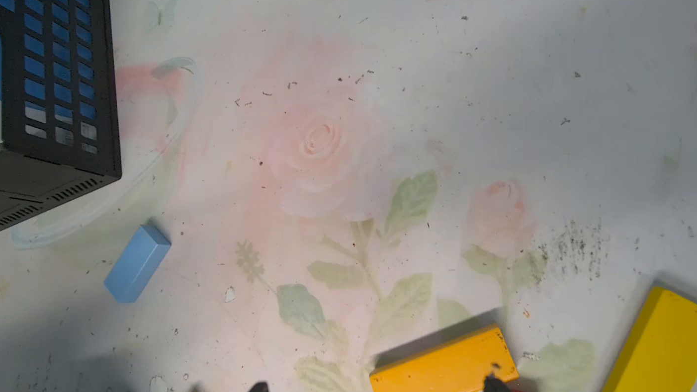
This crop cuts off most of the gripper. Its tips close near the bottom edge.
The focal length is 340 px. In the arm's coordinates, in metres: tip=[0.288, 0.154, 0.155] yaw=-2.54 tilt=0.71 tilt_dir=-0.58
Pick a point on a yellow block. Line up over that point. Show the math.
Yellow block: at (673, 333)
Going straight down, the gripper lands at: (436, 317)
Offset right in the image ≈ 0.128 m
Offset up in the image ≈ 0.001 m
Image right, in the arm's axes = (cos(yaw), sin(yaw)) = (cos(-2.54), sin(-2.54)) = (-0.824, -0.566)
Image up, in the arm's axes = (-sin(yaw), cos(yaw)) = (0.566, -0.824)
Move = offset right × image right + offset up × image up = 0.128 × (-0.824, -0.566) + 0.001 × (0.566, -0.824) = (-0.105, -0.073) m
Target = tip + move = (0.288, 0.154) + (-0.105, -0.073) = (0.183, 0.081) m
Distance to move = √((-0.105)² + (-0.073)²) = 0.128 m
Lined up to begin with (within 0.02 m)? 0.128 ≥ 0.02, so no
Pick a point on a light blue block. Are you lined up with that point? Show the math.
Light blue block: at (143, 255)
Going straight down, the gripper lands at: (436, 317)
Offset right in the image ≈ -0.251 m
Offset up in the image ≈ 0.039 m
Image right, in the arm's axes = (cos(yaw), sin(yaw)) = (cos(-2.54), sin(-2.54)) = (-0.824, -0.566)
Image up, in the arm's axes = (-sin(yaw), cos(yaw)) = (0.566, -0.824)
Move = offset right × image right + offset up × image up = -0.251 × (-0.824, -0.566) + 0.039 × (0.566, -0.824) = (0.229, 0.110) m
Target = tip + move = (0.288, 0.154) + (0.229, 0.110) = (0.517, 0.264) m
Distance to move = √(0.229² + 0.110²) = 0.254 m
Lined up (within 0.02 m)? 0.254 ≥ 0.02, so no
